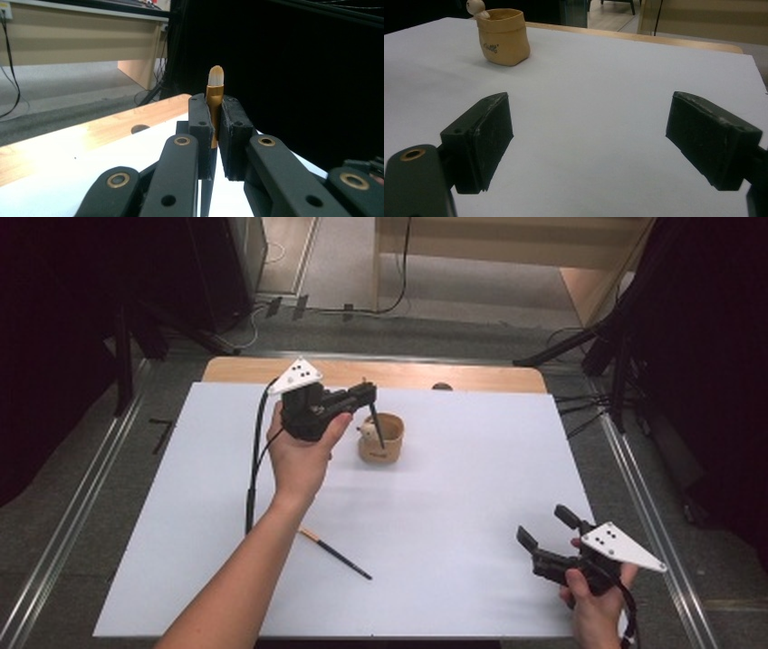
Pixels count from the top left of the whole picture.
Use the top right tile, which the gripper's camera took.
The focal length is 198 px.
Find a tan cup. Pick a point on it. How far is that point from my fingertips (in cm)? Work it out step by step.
Where the fingertips would meet: at (591, 119), depth ≈ 11.2 cm
Tan cup: at (502, 38), depth ≈ 30.8 cm
Forward = object depth − fingertip depth = 30.8 − 11.2 = 19.6 cm
Right of the fingertips ≈ -12.4 cm
Down from the fingertips ≈ -11.6 cm
Straight-line distance = √(forward² + right² + down²) = √(19.6² + (-12.4)² + (-11.6)²) = 25.9 cm
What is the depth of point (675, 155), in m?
0.181
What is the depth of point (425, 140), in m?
0.212
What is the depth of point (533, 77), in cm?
30.9
